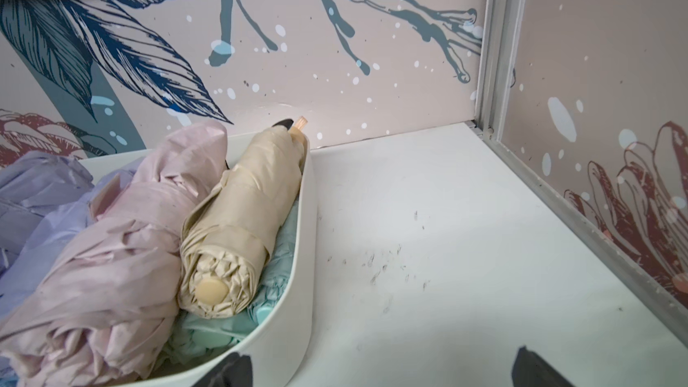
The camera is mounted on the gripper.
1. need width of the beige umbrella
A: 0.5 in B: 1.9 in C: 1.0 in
B
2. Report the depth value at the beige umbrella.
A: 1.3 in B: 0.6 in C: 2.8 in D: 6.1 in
D
